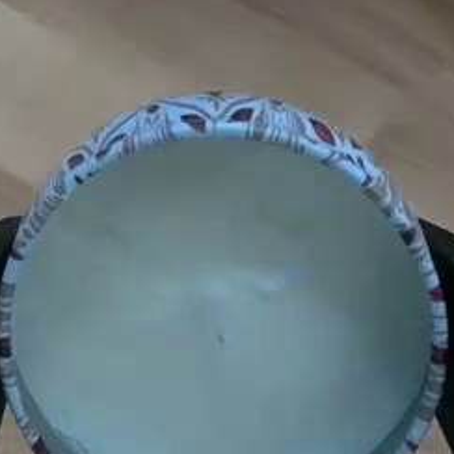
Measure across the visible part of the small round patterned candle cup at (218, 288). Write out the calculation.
Real span: about 6.0 cm
Edge pixels: (0, 288), (438, 288)
Span in pixels = 438 - 0 = 438 px
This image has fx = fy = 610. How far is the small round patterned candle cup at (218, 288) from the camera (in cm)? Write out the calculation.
Distance from the camera = focal length * real span / span in pixels = 610 * 6.0 / 438 = 8.4 cm
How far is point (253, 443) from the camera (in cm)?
8.8
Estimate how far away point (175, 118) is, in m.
0.07
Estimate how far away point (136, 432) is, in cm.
8.8
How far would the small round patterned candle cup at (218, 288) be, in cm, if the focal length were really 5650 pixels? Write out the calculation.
Distance from the camera = focal length * real span / span in pixels = 5650 * 6.0 / 438 = 77.4 cm
